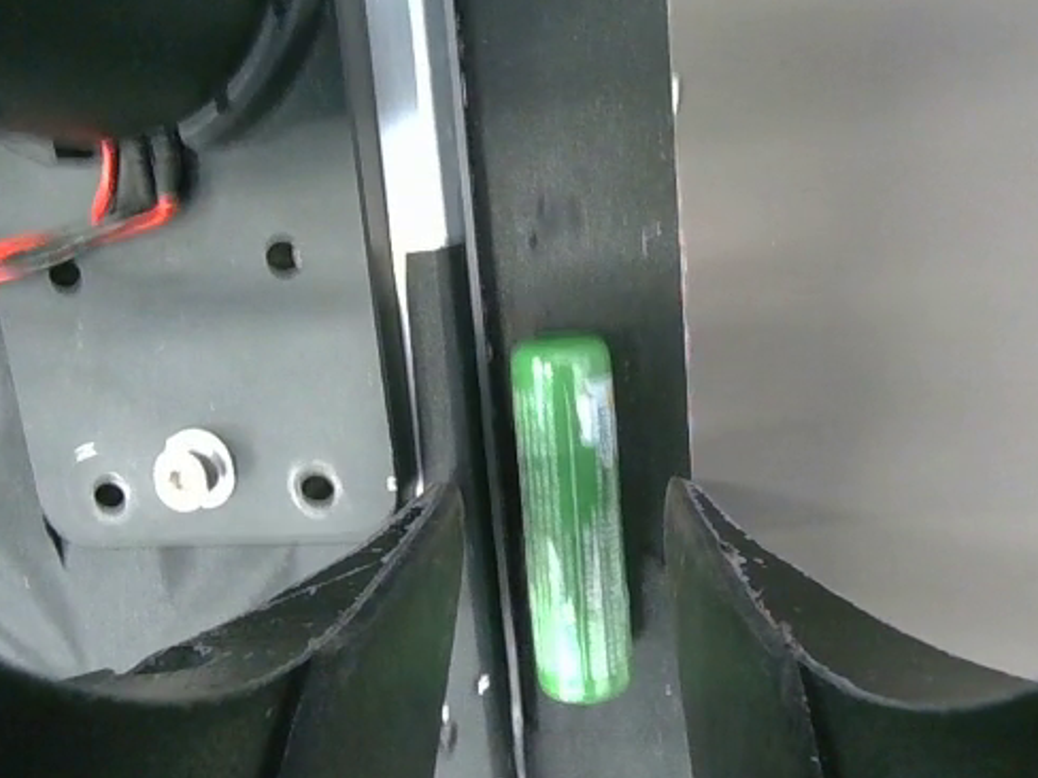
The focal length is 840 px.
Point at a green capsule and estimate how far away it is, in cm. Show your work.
Location: (558, 373)
Edges: (558, 336), (587, 703)
Size in pixels = sqrt((587 - 558)^2 + (703 - 336)^2) = 368 px
Physical size: about 6.9 cm
Distance from the camera = focal length * physical size / size in pixels = 840 * 6.9 / 368 = 15.8 cm
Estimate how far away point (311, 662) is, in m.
0.072
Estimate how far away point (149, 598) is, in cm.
15.7
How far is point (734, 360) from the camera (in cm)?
14.2
